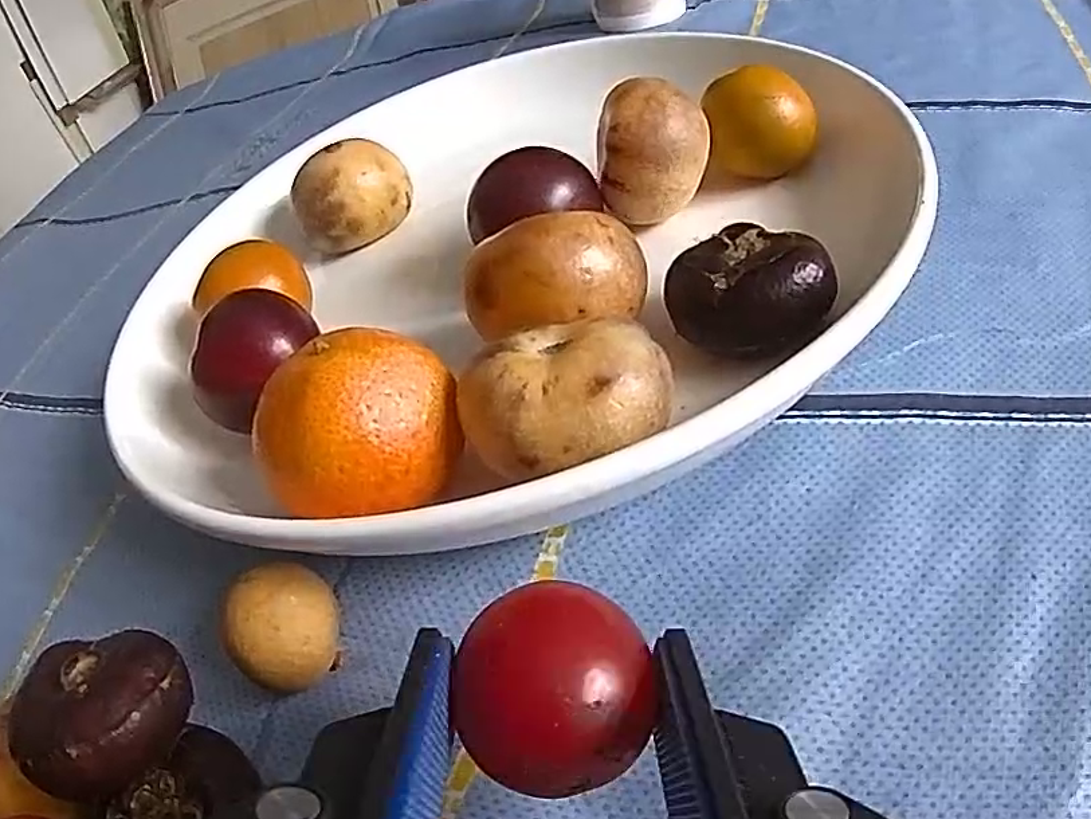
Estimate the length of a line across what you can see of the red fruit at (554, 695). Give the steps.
Actual size ≈ 3.2 cm
Opposite edges: (554, 580), (554, 796)
Size in the image = 796 − 580 = 216 px
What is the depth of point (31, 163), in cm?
126.0
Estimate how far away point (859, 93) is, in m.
0.233
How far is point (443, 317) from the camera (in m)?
0.253
